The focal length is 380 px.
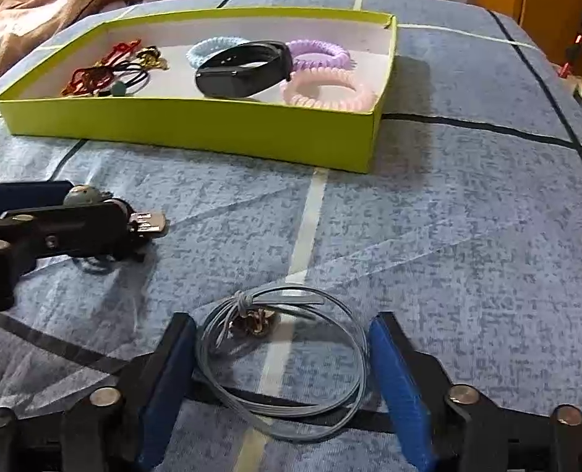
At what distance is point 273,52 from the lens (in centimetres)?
22.1

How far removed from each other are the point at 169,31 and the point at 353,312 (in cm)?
29.7

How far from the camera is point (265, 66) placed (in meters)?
0.199

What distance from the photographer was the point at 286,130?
16.9 cm

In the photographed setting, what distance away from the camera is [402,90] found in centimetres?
22.3

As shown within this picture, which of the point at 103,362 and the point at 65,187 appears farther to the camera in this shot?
the point at 65,187

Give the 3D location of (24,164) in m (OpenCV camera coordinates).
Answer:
(-0.177, -0.047, 0.206)

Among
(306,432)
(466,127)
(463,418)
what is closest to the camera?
(463,418)

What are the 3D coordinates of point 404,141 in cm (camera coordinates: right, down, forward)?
(6.0, -4.9, 18.9)

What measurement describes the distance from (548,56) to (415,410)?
1.174 meters

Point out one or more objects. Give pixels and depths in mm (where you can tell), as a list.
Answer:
- brown blanket [35,15]: 908 mm
- grey cord necklace [251,317]

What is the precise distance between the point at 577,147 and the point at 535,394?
162 millimetres

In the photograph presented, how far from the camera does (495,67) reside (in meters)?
0.247

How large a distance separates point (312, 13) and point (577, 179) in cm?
21.9

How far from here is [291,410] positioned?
108 mm

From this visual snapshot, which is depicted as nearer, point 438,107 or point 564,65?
point 438,107

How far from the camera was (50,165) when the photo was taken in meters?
0.203

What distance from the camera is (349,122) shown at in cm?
15.6
